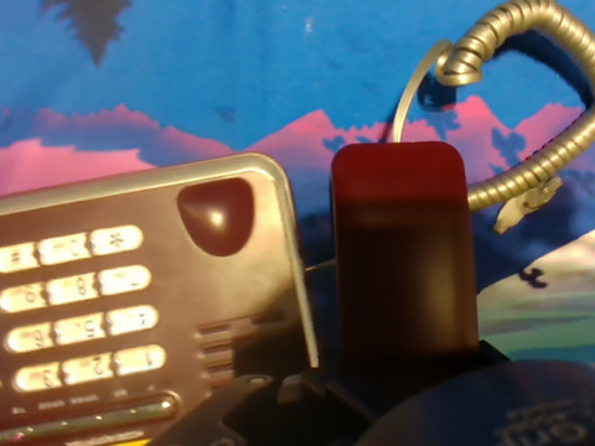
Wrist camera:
The surface at (205,255) — depth in centimeters? Number only.
Answer:
25.4
Between the surface at (570,311) and the surface at (135,140), what's the distance in centimeters? Number only.
Answer:
24.0
The surface at (146,226) to the surface at (533,166), how far in centimeters? Number only.
Answer:
18.3
depth of the surface at (335,118)
[centimeters] Number only.
Answer:
27.4
